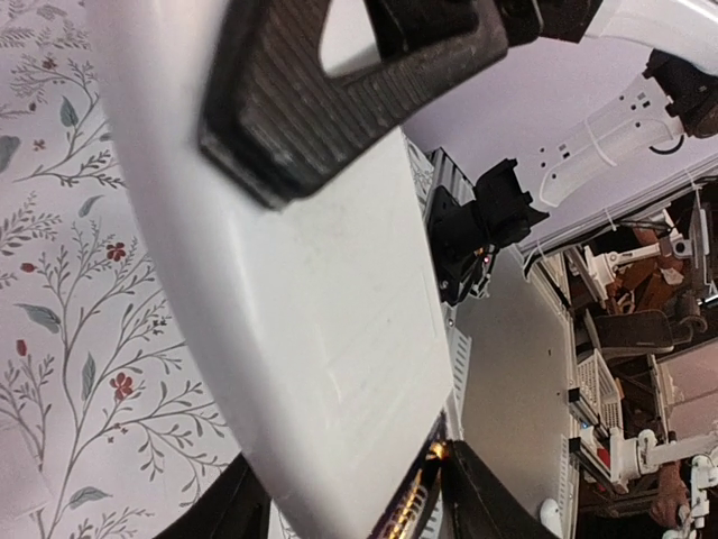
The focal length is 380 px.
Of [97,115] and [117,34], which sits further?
[97,115]

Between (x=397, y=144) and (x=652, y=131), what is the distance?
0.359m

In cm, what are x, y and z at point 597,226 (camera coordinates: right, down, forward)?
(45.9, -7.1, 62.8)

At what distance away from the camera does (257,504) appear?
0.256 ft

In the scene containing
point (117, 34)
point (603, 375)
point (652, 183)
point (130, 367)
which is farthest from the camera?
point (603, 375)

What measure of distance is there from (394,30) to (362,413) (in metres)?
0.076

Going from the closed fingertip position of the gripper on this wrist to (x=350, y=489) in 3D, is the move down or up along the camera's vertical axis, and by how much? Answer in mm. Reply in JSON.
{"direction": "up", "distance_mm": 17}

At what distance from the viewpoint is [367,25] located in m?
0.061

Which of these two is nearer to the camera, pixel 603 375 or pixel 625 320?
pixel 603 375

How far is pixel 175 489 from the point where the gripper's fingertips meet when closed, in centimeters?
16.8

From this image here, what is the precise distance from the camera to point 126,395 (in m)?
0.193

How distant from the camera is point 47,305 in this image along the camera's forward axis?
0.580 ft

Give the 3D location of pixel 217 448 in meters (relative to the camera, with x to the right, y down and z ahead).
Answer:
(-0.090, 0.120, 0.218)

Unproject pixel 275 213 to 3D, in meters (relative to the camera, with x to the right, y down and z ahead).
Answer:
(-0.009, -0.006, 0.043)

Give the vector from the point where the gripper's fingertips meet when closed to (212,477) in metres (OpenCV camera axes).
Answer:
(-0.092, 0.084, 0.115)

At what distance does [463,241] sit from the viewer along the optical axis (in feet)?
1.552

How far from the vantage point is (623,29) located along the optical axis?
0.163 metres

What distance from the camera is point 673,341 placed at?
1.386m

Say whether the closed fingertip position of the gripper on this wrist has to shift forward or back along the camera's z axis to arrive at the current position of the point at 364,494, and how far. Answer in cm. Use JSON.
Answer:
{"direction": "back", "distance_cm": 3.6}

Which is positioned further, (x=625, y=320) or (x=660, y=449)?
(x=625, y=320)

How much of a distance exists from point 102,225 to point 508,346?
21.25 inches

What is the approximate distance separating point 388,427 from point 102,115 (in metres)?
0.310

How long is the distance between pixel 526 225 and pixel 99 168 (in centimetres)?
42.1

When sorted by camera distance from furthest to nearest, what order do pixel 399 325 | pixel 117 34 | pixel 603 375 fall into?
pixel 603 375, pixel 399 325, pixel 117 34

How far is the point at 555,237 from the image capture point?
0.693 metres

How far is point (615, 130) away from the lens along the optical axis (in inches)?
11.92
